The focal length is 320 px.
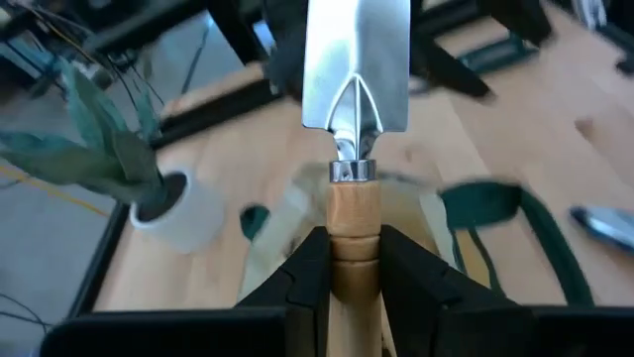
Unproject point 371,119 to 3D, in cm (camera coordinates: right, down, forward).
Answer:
(1.7, -2.0, 10.2)

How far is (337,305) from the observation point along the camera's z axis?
100 millimetres

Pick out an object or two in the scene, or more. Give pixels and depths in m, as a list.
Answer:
- flat silver metal trowel (354, 68): 0.102 m

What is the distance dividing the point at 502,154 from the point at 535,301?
0.509 ft

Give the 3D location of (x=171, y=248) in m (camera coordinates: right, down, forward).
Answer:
(-0.201, 0.091, 0.435)

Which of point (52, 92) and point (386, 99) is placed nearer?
point (386, 99)

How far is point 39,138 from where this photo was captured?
264mm

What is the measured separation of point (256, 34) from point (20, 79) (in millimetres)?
5308

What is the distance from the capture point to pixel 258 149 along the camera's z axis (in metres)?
0.512

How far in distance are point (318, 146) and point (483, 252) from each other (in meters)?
0.255

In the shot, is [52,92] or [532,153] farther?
[52,92]

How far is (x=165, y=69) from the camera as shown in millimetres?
3376

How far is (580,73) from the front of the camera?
0.364 metres

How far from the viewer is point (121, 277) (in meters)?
0.452

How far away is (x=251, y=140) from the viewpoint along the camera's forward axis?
53.2 cm

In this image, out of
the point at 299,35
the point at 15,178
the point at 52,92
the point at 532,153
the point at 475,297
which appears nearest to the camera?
the point at 475,297

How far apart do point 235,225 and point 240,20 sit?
0.591 m

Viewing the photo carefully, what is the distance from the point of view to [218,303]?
0.364 metres
